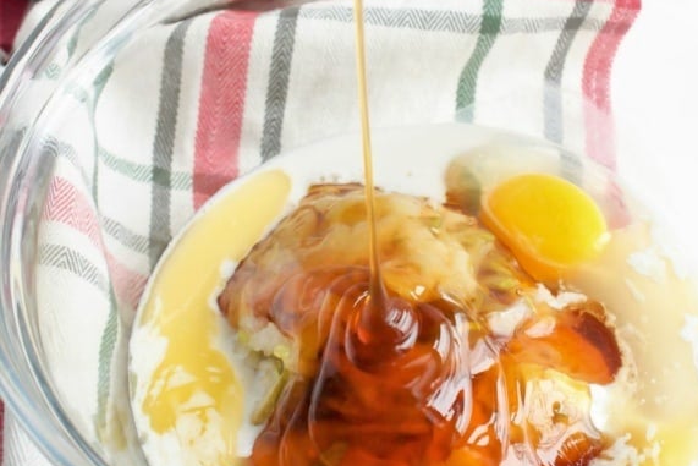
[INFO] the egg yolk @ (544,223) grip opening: 3.8 centimetres
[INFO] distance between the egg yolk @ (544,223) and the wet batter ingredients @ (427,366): 7.0 centimetres
